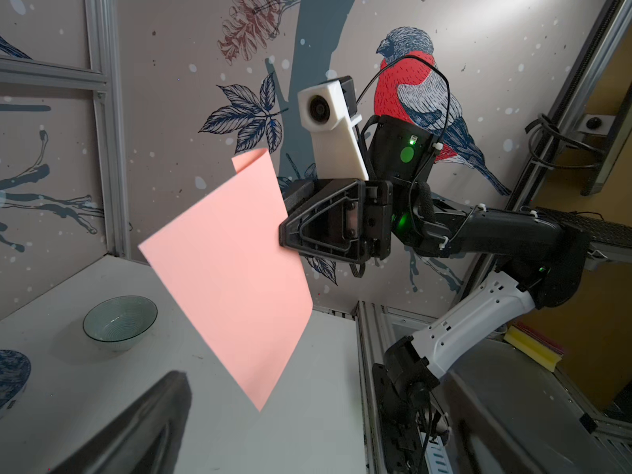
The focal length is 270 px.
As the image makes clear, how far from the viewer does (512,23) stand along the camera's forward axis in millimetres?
533

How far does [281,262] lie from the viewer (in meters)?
0.177

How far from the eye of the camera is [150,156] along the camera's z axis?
0.692m

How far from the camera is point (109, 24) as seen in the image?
0.570 metres

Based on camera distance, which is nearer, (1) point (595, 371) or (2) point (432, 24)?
(2) point (432, 24)

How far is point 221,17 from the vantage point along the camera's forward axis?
0.560 metres

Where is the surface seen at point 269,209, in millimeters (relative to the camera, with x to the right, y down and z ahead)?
(-29, -16, 164)

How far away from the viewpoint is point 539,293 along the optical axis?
1.295 ft

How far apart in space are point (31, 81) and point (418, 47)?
0.729 metres

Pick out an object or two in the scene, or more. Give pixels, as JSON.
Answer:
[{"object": "glass bowl", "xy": [120, 322]}]

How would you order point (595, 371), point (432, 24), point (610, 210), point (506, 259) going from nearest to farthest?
point (506, 259)
point (432, 24)
point (610, 210)
point (595, 371)

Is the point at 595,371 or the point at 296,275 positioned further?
the point at 595,371

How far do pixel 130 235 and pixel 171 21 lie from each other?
540 mm

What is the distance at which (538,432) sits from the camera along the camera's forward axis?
562 millimetres

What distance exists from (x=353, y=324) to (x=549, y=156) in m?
0.594

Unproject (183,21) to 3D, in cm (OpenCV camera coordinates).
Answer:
(-28.6, -43.5, 56.9)

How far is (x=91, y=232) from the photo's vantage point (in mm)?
725

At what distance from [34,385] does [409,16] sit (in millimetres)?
917
